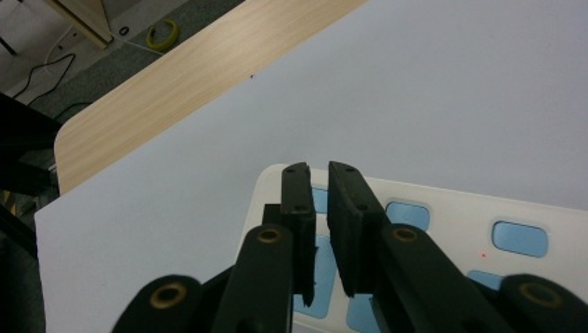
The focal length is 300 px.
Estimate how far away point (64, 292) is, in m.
0.201
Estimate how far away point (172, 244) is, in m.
0.191
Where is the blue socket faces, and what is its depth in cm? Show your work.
Location: (520, 237)
Edge pixels: (517, 253), (522, 223)
Span in the image = √((522 − 517)² + (253 − 223)²) = 30 px
Actual span ≈ 1.2 cm
Depth = focal length × actual span / span in the image = 300 × 1.2 / 30 = 12.0 cm
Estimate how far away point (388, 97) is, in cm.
18.4
